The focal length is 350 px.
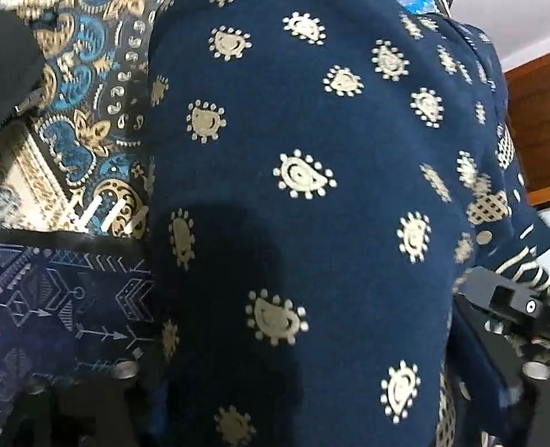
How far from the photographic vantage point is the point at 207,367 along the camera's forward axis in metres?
0.077

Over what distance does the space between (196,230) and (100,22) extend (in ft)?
0.423

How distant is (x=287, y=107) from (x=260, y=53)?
0.020m

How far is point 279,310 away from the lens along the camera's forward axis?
71mm

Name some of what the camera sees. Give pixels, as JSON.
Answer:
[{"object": "large navy garment", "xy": [320, 186]}]

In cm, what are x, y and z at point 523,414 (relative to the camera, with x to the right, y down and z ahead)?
(5.2, 4.3, 5.2)

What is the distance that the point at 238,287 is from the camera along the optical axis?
0.075 metres

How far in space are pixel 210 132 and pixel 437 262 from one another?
66 mm

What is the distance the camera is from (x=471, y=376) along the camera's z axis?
7.5 centimetres

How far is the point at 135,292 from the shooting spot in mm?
122

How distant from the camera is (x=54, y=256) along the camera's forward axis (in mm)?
113

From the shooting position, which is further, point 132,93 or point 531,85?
point 531,85

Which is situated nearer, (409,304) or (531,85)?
(409,304)

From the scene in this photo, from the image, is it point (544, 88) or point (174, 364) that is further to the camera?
point (544, 88)

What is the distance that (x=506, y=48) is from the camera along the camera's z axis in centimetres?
147.1

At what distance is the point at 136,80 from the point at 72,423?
0.136m

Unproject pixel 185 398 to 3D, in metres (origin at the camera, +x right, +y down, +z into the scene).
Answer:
(-0.025, 0.045, 0.080)

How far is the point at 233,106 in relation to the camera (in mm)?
86
